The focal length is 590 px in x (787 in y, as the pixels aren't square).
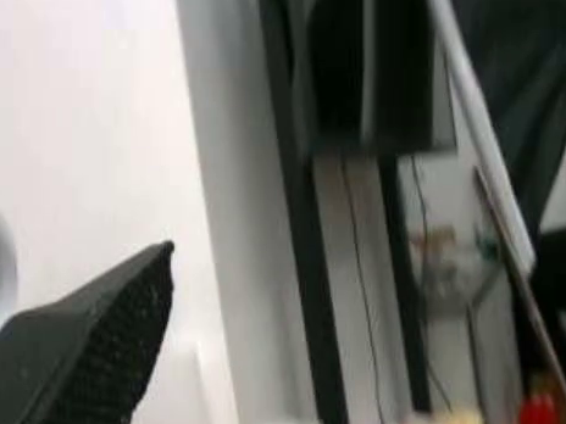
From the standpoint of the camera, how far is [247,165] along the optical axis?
1011 millimetres

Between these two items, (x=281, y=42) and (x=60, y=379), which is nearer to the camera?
(x=60, y=379)

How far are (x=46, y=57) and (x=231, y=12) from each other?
300 mm

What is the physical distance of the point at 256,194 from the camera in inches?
40.31

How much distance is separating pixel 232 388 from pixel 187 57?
381mm

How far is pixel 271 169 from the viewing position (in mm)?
1068

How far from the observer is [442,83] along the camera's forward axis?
142.5 centimetres

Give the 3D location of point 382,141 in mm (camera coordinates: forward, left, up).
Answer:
(1093, -188, 98)

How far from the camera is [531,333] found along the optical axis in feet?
8.060

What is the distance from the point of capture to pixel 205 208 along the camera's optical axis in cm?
91.4

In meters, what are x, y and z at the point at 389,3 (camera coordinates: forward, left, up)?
(1.168, -0.215, 0.313)

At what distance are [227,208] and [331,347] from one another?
9.52 inches

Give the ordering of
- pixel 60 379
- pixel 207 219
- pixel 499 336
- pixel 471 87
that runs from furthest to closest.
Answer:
pixel 499 336 → pixel 471 87 → pixel 207 219 → pixel 60 379

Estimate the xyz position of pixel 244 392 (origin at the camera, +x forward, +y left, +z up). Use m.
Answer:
(0.930, 0.057, -0.211)

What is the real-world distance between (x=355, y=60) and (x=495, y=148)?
0.365m

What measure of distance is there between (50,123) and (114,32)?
0.163m

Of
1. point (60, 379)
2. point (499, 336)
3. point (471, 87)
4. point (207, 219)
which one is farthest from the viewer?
point (499, 336)

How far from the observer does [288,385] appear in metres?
1.028

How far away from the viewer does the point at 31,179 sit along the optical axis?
1.044 metres

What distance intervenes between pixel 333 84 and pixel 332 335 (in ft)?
1.019

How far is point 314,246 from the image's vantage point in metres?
0.980

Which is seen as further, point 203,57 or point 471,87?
point 471,87

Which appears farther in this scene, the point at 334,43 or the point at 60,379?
the point at 334,43
